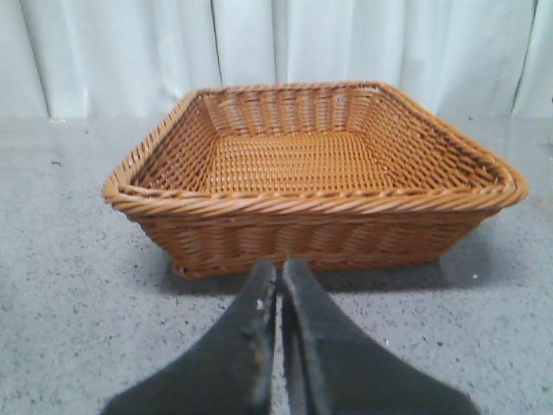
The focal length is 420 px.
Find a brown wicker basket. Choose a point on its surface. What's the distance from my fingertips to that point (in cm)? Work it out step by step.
Where the fingertips would meet: pixel (275, 311), depth: about 11.6 cm
Brown wicker basket: pixel (311, 203), depth: about 21.9 cm
Ahead = object depth - fingertip depth = 21.9 - 11.6 = 10.3 cm
Right of the fingertips: about 1.8 cm
Down from the fingertips: about -2.6 cm
Total distance = sqrt(ahead^2 + right^2 + down^2) = sqrt(10.3^2 + 1.8^2 + (-2.6)^2) = 10.8 cm
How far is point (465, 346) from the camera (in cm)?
21.8
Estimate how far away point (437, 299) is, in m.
0.252
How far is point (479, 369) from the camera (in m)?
0.204
